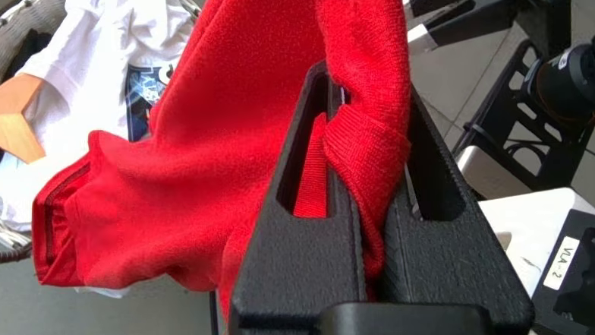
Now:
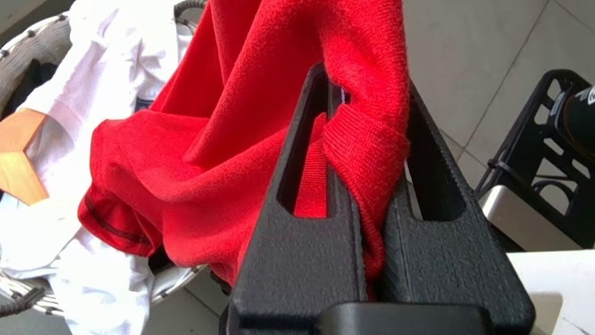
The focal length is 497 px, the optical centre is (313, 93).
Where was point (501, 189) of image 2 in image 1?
[473, 149]
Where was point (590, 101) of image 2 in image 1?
[561, 66]
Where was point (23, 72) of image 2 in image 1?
[21, 41]
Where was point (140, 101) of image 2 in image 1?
[131, 67]
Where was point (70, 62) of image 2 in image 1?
[64, 30]
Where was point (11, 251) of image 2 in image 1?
[11, 205]
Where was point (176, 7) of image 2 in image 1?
out of view
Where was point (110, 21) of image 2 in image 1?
out of view
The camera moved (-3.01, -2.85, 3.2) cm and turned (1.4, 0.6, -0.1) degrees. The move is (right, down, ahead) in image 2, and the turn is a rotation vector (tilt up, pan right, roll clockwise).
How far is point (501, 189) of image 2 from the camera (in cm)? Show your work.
In image 1: (473, 149)
Lens distortion: small
Without the rotation = (473, 149) rotated by (-1.4, -0.6, 0.1) degrees = (468, 161)
Disparity in x = 468 - 501 = -33 px
Pixels from centre = 468 - 313 = 155 px
Depth = (focal length * move right - pixels from centre * move ahead) / disparity = (497 * (-3.01) - 155 * 3.2) / (-33) = (-1495.97 - 496) / (-33) = -1991.97 / (-33) = 60.4 cm
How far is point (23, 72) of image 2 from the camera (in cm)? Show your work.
In image 1: (21, 41)
Lens distortion: small
Without the rotation = (21, 41) rotated by (-1.4, -0.6, 0.1) degrees = (15, 52)
Disparity in y = 52 - 72 = -20 px
Pixels from centre = 52 - 93 = -41 px
Depth = (focal length * move down - pixels from centre * move ahead) / disparity = (497 * (-2.85) - (-41) * 3.2) / (-20) = (-1416.45 - (-131.2)) / (-20) = -1285.25 / (-20) = 64.3 cm
